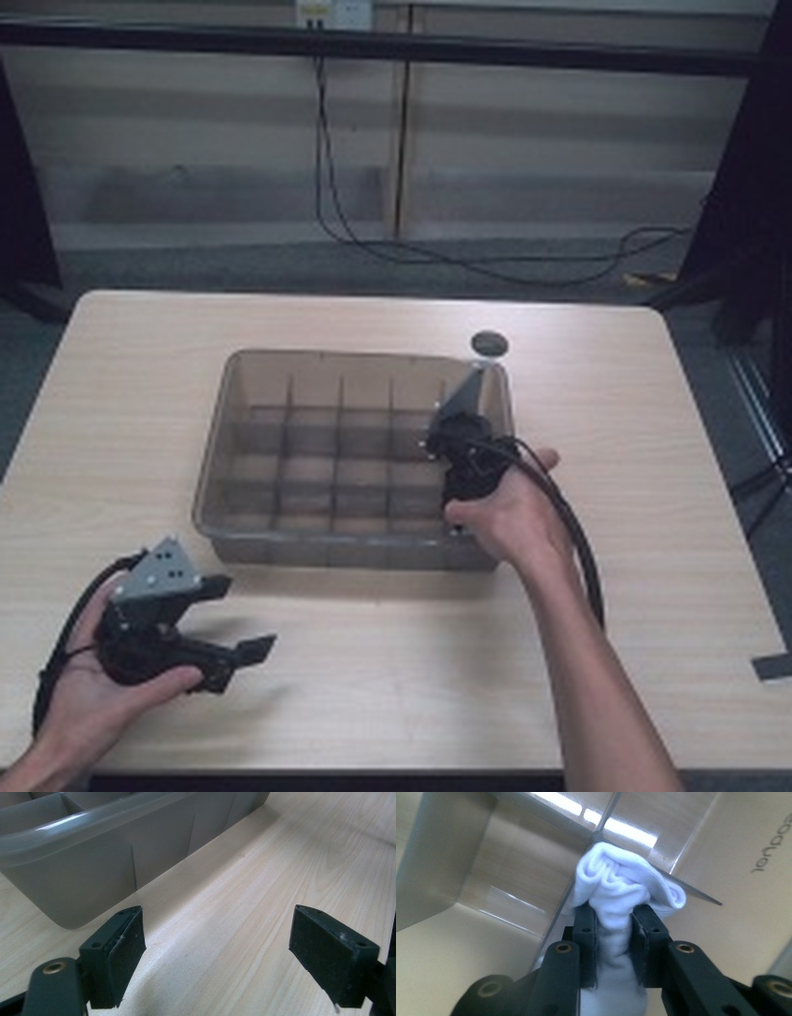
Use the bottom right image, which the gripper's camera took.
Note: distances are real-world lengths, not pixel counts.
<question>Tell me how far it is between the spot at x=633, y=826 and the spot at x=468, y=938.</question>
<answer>I get 124 mm.</answer>
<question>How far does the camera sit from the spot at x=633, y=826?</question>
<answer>Maybe 120 mm.</answer>
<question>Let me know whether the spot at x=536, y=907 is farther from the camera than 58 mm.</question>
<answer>Yes.</answer>
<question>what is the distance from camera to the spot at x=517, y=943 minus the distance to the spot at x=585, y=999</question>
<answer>It's 55 mm farther away.</answer>
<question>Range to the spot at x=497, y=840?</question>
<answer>117 mm.</answer>
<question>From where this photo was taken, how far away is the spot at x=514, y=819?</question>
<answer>It's roughly 114 mm from the lens.</answer>
